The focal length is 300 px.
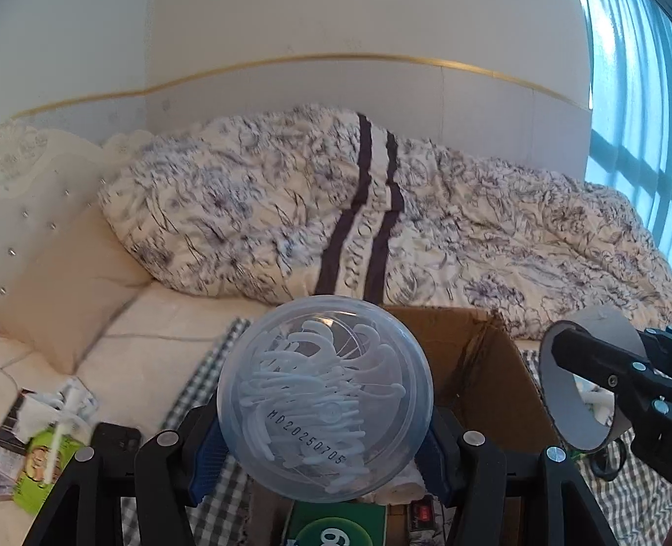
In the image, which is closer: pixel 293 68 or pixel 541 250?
pixel 541 250

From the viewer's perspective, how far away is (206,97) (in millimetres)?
1104

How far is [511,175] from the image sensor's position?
2.435 ft

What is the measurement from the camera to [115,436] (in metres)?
0.273

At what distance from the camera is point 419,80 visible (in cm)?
96.5

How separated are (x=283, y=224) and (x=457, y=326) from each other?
46.9cm

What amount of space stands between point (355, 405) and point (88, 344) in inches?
23.07

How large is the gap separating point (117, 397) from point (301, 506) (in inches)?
13.61

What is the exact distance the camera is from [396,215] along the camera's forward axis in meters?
0.696

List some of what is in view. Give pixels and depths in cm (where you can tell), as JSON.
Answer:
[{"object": "black phone", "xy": [118, 440], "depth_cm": 26.9}, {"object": "tape roll", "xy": [581, 383]}, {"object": "open cardboard box", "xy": [488, 359], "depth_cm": 29.9}, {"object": "green packet", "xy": [41, 462]}, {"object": "pillow", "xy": [71, 290], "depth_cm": 45.6}, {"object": "floral duvet", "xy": [380, 211], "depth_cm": 69.3}]

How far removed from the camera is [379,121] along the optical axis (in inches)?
42.16

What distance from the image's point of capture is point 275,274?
515 millimetres

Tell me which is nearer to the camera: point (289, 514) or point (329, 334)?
point (329, 334)

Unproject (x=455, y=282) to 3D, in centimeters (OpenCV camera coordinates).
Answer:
(21.6, 1.3, 51.5)

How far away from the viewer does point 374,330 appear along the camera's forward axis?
0.090 metres

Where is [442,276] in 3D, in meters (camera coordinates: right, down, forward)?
(0.194, 0.004, 0.528)

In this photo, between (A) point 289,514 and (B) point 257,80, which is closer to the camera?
(A) point 289,514

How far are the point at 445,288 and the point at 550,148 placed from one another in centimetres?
104.0
